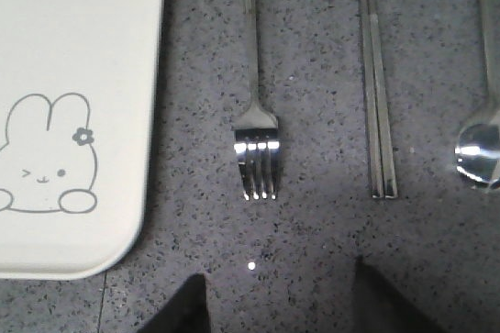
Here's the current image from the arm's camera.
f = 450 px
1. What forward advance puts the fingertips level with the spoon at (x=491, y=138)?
About 14.7 cm, forward only.
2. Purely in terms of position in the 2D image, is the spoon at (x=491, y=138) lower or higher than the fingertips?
In the 2D image, the spoon at (x=491, y=138) appears higher than the fingertips.
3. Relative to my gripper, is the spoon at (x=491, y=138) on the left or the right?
Easy: right.
